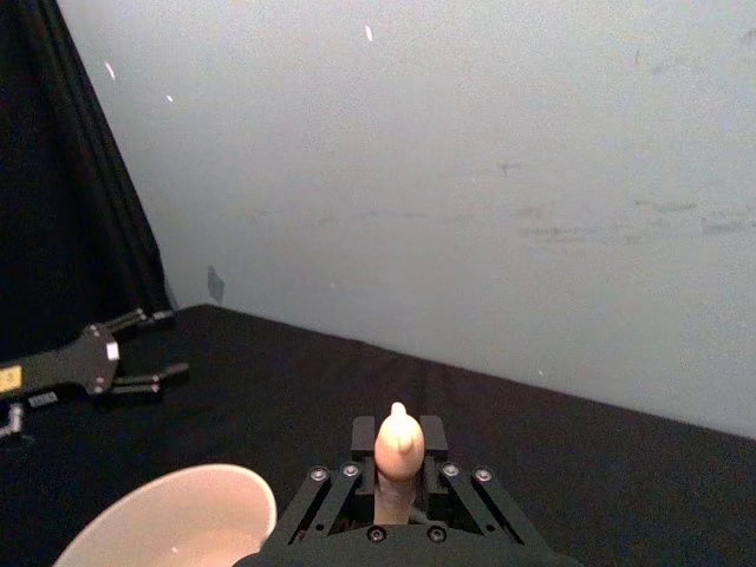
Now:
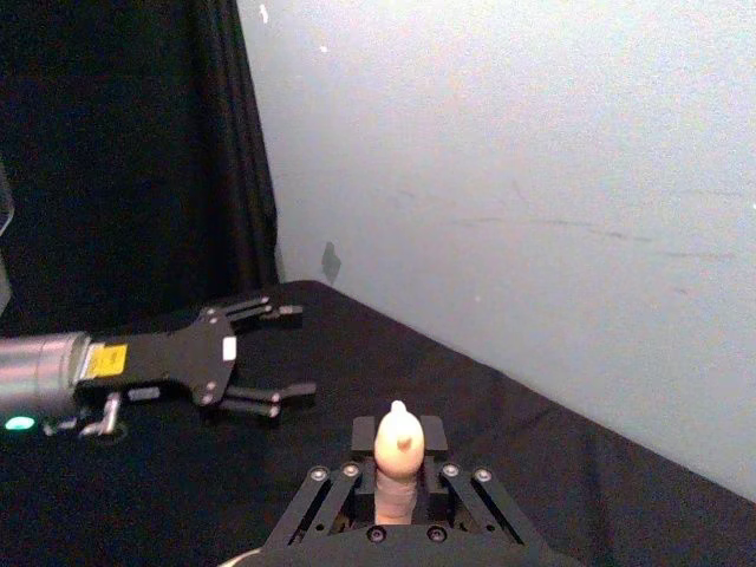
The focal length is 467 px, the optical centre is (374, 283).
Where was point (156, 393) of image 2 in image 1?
[54, 397]
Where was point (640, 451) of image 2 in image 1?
[457, 371]
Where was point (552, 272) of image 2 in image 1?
[375, 252]
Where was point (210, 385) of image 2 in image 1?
[99, 379]
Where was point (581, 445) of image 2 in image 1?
[416, 377]
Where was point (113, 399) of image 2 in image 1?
[16, 408]
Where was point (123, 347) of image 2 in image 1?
[17, 367]
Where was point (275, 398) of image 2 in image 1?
[155, 379]
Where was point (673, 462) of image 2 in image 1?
[479, 372]
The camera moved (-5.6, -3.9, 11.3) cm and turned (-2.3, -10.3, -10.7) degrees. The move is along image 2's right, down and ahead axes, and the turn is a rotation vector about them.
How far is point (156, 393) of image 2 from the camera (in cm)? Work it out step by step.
In image 1: (54, 397)
Lens distortion: small
With the camera's turn undone = (54, 397) rotated by (2.3, 10.3, 10.7) degrees = (154, 320)
Disparity in y = 320 − 393 = -73 px
Pixels from centre = 320 − 283 = 37 px
Depth = (focal length × move down − pixels from centre × move ahead) ÷ disparity = (467 × (-3.9) − 37 × 11.3) ÷ (-73) = (-1821.3 − 418.1) ÷ (-73) = -2239.4 ÷ (-73) = 30.7 cm
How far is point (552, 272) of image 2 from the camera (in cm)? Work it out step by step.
In image 1: (375, 252)
Lens distortion: small
With the camera's turn undone = (375, 252) rotated by (2.3, 10.3, 10.7) degrees = (467, 241)
Disparity in x = 467 − 552 = -85 px
Pixels from centre = 467 − 374 = 93 px
Depth = (focal length × move right − pixels from centre × move ahead) ÷ disparity = (467 × (-5.6) − 93 × 11.3) ÷ (-85) = (-2615.2 − 1050.9) ÷ (-85) = -3666.1 ÷ (-85) = 43.1 cm
